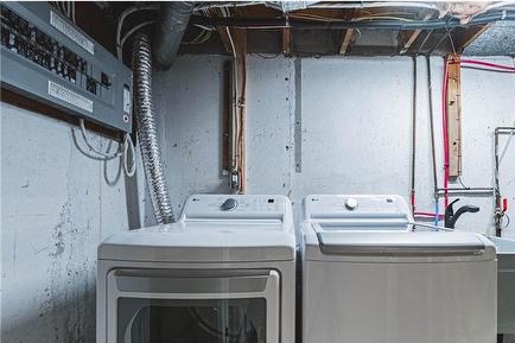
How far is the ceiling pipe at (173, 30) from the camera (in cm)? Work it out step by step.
Opposite edges: (178, 1), (165, 68)
Real size ≈ 34.0 cm
Size in pixels = √((178 − 165)² + (68 − 1)²) = 68 px
Focal length ≈ 360 px
Distance = focal length × real size ÷ size in pixels = 360 × 34.0 ÷ 68 = 180.0 cm
